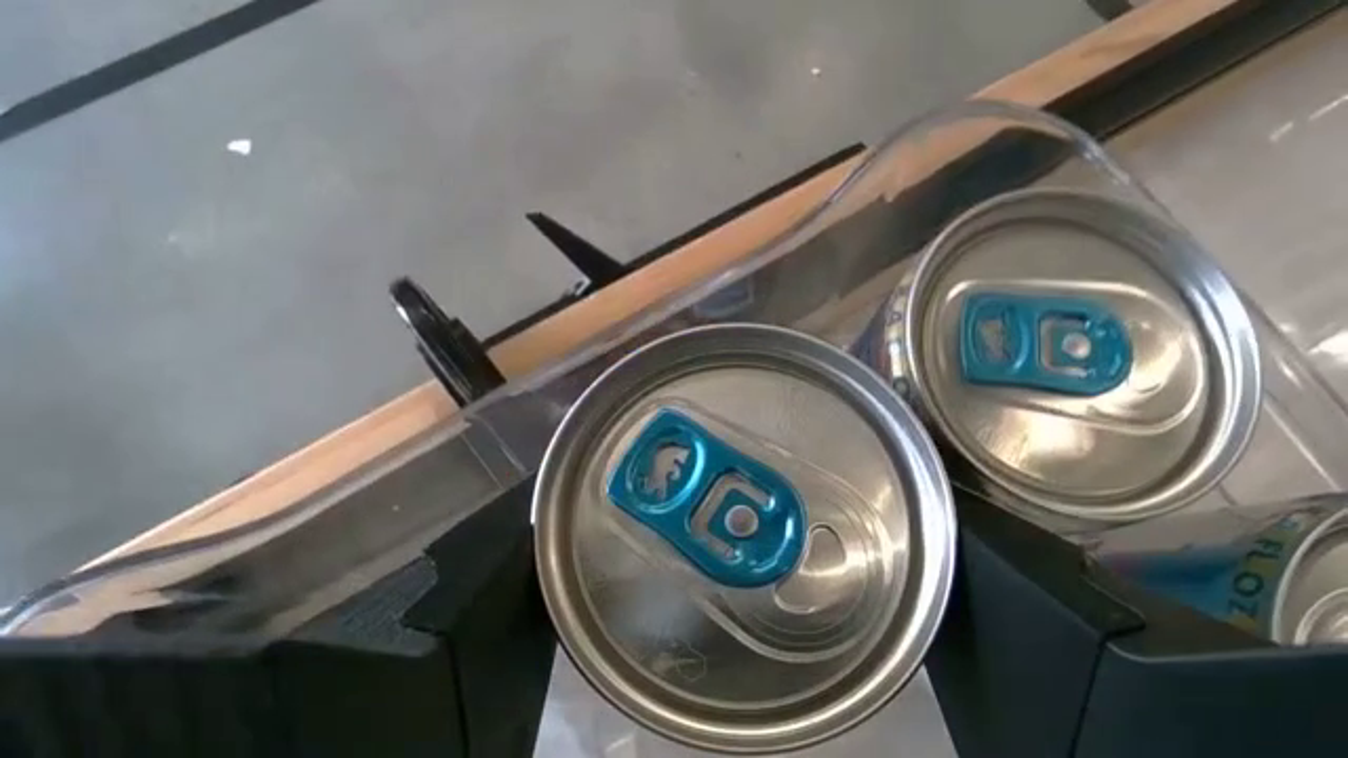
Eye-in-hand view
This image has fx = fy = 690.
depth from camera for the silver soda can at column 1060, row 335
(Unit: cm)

9.2cm.

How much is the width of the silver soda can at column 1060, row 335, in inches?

1.9in.

